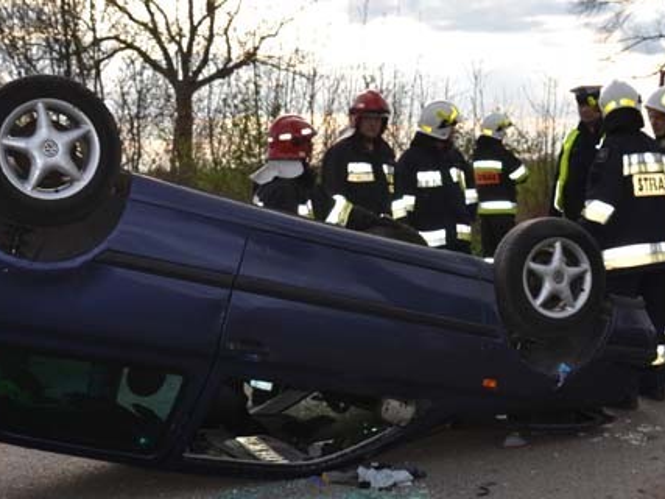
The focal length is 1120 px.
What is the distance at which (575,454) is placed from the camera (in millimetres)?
4987

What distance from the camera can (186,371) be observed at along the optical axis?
402cm

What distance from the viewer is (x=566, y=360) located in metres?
4.89

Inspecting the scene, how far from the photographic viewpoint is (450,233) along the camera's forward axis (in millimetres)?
7924

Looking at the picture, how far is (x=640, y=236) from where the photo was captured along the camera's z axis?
585 cm

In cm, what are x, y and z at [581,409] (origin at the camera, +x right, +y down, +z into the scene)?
(115, 73, 512)

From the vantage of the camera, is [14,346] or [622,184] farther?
[622,184]

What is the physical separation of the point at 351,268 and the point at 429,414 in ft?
2.43

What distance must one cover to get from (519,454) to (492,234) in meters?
5.09

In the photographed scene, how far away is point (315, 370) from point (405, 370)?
1.32 ft

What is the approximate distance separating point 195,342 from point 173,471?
61 centimetres

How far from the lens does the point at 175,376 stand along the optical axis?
4050 mm

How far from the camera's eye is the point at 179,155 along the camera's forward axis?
37.4ft

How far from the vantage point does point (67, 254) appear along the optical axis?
12.3 feet

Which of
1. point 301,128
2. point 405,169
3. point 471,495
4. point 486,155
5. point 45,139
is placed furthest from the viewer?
point 486,155

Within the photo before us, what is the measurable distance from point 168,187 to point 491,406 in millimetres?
1685

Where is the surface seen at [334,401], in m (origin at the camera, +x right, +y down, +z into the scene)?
(0.01, 0.68, 4.99)

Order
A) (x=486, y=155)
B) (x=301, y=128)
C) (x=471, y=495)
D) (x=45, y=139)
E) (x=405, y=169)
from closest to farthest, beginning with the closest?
(x=45, y=139) → (x=471, y=495) → (x=301, y=128) → (x=405, y=169) → (x=486, y=155)

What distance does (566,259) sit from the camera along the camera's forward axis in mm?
4763

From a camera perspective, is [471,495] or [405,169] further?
[405,169]

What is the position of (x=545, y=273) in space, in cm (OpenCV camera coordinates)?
(90, 10, 468)

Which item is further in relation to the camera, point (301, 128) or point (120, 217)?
point (301, 128)

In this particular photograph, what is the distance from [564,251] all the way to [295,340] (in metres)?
1.32
